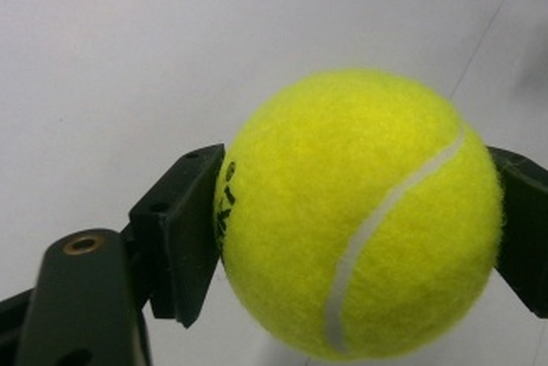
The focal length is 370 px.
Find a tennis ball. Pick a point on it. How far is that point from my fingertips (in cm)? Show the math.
Where the fingertips would meet: pixel (341, 186), depth ≈ 10.8 cm
Tennis ball: pixel (358, 196), depth ≈ 5.4 cm
Ahead = object depth - fingertip depth = 5.4 - 10.8 = -5.4 cm
Right of the fingertips ≈ 0.0 cm
Down from the fingertips ≈ 0.4 cm
Straight-line distance = sqrt(ahead^2 + right^2 + down^2) = sqrt((-5.4)^2 + 0.0^2 + 0.4^2) = 5.4 cm
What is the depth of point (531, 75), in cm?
25.4
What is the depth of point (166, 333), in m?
0.16
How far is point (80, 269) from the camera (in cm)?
6.5
